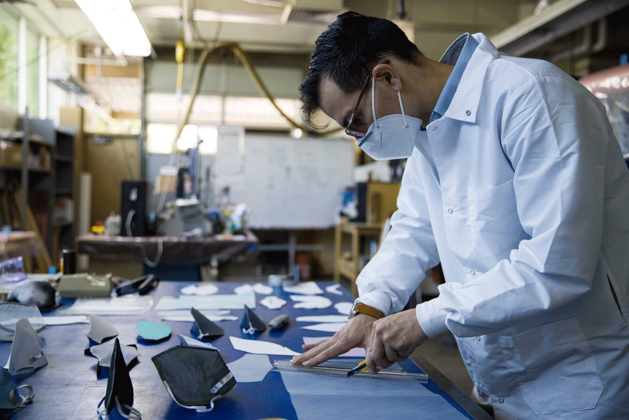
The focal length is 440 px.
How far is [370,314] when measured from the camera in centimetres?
103

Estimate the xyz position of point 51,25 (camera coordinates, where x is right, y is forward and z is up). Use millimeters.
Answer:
(-3478, 5773, 2439)

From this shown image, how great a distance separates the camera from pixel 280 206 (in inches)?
239

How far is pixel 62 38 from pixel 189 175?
13.1ft

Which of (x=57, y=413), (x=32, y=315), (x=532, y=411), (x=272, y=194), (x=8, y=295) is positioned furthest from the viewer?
(x=272, y=194)

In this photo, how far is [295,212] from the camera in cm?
609

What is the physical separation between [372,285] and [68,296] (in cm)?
100

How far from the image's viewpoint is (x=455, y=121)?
95cm

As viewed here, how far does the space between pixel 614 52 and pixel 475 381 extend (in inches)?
202

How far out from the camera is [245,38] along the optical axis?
21.5 ft

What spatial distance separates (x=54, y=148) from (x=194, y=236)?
3.25 meters

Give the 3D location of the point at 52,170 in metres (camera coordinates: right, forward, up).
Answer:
(-3.19, 5.31, 0.48)

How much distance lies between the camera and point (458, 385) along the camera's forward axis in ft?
8.49

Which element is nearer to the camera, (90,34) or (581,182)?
(581,182)

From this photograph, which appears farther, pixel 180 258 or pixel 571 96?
pixel 180 258

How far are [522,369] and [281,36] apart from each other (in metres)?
6.31

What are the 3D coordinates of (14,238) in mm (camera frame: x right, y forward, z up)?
(-2326, 3381, -220)

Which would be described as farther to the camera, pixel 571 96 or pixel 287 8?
pixel 287 8

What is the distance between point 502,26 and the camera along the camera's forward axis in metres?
5.76

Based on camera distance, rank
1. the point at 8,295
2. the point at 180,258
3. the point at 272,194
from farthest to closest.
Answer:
the point at 272,194 > the point at 180,258 > the point at 8,295

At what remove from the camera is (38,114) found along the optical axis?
6039 mm

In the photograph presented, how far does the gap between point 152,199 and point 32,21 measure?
270 centimetres

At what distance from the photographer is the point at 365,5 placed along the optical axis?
5598mm
